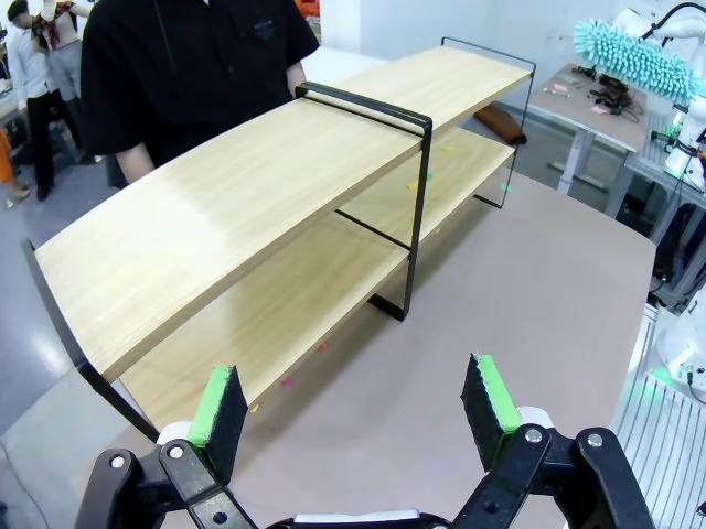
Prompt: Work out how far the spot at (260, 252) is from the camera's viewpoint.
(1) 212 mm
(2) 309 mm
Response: 2

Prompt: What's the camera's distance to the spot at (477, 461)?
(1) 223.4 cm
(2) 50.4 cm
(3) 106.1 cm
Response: 2

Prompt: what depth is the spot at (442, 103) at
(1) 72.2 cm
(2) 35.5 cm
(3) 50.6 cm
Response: 3

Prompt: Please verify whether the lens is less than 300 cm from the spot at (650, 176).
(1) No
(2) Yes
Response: 2

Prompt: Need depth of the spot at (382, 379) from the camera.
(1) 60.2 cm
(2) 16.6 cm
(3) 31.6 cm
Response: 1

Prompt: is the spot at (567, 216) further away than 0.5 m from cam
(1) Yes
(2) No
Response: 1

